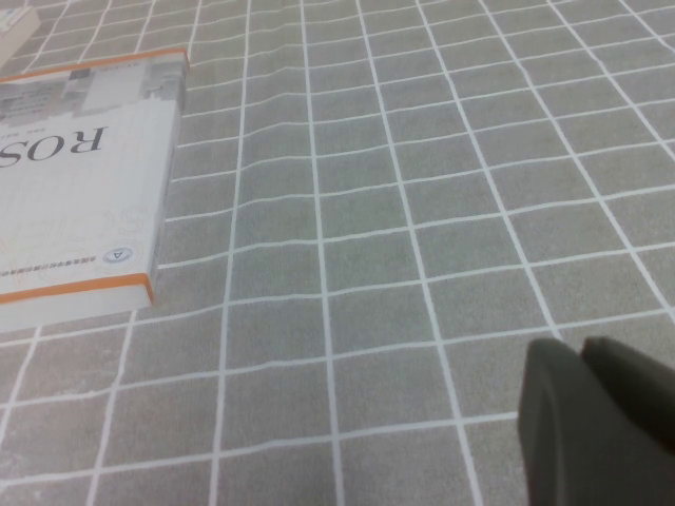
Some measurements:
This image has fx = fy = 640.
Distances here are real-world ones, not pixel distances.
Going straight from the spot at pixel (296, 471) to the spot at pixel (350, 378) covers 0.04 meters.
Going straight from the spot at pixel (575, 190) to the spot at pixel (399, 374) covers 0.14 meters.
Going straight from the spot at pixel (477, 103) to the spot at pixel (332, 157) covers 0.09 meters.
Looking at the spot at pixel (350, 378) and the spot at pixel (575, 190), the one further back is the spot at pixel (575, 190).
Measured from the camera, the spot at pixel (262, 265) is 0.31 meters away.
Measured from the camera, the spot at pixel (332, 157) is 0.37 meters away.
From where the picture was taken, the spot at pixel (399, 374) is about 0.25 meters away.
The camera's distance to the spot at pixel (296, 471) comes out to 0.23 meters.
